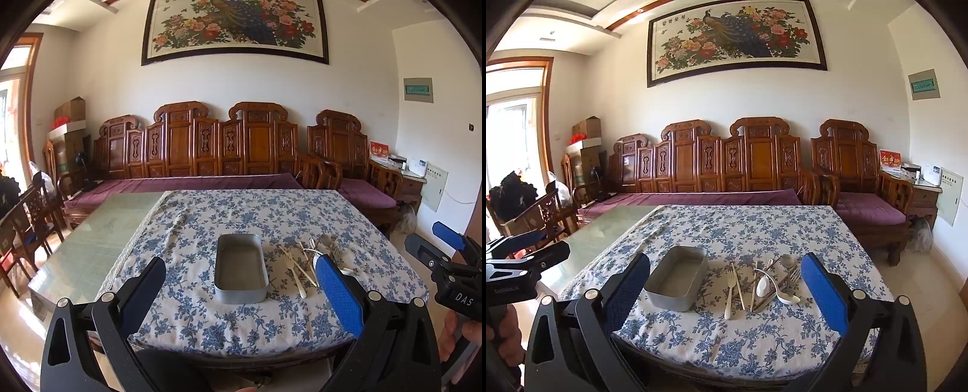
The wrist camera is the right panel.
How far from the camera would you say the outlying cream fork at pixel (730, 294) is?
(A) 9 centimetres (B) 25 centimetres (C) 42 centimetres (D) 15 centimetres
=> (C) 42 centimetres
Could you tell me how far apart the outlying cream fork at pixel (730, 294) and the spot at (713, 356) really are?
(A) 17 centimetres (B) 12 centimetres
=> (A) 17 centimetres
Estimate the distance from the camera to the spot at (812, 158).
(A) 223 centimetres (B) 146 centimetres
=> (B) 146 centimetres
